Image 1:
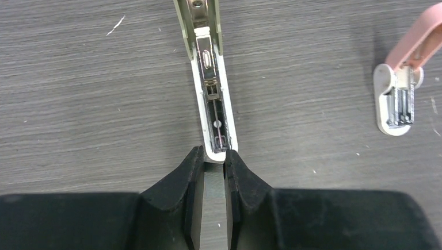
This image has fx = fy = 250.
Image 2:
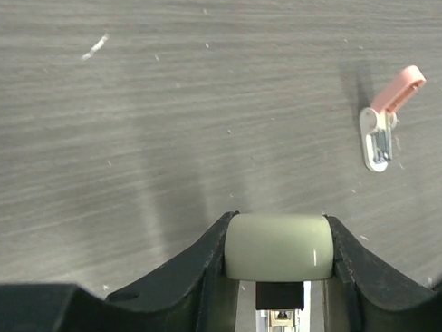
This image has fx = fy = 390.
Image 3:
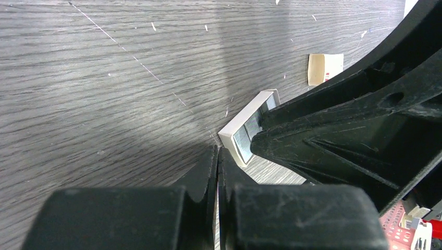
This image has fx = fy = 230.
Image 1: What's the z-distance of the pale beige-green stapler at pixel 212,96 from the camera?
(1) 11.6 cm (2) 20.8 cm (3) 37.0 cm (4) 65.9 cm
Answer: 2
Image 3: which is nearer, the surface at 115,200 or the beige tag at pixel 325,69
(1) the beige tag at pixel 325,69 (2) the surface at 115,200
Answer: 2
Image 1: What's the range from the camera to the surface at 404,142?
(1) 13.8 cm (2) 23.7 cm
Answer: 2
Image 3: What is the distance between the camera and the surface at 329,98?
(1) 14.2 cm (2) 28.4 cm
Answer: 1
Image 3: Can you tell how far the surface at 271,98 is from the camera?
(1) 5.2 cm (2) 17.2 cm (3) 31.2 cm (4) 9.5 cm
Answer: 2
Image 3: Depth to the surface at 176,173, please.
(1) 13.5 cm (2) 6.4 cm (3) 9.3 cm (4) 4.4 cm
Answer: 1
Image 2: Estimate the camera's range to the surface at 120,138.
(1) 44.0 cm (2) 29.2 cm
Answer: 2
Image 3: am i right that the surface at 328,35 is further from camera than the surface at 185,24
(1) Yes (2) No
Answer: 1
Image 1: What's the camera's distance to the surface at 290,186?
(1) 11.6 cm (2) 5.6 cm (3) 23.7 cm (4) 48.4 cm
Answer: 3
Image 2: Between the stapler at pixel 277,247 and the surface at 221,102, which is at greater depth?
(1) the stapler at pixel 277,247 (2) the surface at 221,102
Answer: 2
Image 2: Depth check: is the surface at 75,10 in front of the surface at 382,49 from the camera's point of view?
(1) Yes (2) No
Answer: 1
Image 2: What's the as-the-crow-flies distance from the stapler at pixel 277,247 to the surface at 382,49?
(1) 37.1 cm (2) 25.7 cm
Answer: 1
